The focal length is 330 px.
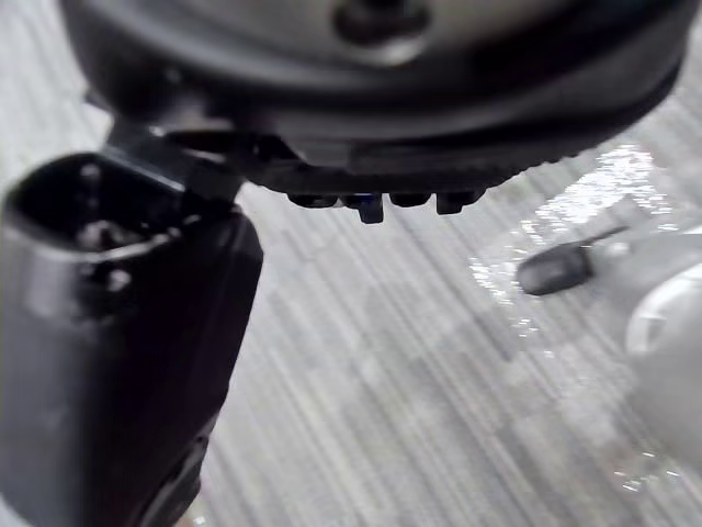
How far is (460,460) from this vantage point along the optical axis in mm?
588

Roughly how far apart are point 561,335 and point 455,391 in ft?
0.661

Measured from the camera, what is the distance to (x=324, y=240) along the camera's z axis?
0.695 m

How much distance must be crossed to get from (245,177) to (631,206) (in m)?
0.640

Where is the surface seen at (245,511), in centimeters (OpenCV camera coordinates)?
(-23.1, 48.0, 67.4)

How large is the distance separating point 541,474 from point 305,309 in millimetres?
512

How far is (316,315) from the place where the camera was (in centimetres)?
68.6

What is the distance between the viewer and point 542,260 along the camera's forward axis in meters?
0.520

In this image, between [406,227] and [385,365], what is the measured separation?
0.265 meters

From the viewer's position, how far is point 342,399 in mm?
662

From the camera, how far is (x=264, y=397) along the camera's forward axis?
29.08 inches

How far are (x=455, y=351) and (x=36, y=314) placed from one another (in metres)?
0.605

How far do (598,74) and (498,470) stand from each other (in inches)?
26.42

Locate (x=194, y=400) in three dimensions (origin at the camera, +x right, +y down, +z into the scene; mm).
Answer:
(-32, 24, 65)

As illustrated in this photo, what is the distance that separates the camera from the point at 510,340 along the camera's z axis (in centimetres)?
57.1

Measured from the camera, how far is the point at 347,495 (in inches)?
26.64

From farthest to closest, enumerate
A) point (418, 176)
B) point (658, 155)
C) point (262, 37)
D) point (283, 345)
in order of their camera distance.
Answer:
point (283, 345), point (658, 155), point (418, 176), point (262, 37)

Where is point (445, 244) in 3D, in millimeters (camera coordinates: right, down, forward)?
(161, -56, 605)

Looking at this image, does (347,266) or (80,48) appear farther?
(347,266)

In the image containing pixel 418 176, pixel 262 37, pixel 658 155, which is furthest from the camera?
pixel 658 155

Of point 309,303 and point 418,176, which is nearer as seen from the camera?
point 418,176

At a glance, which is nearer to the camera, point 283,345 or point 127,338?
point 127,338

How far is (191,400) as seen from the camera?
6.4 cm
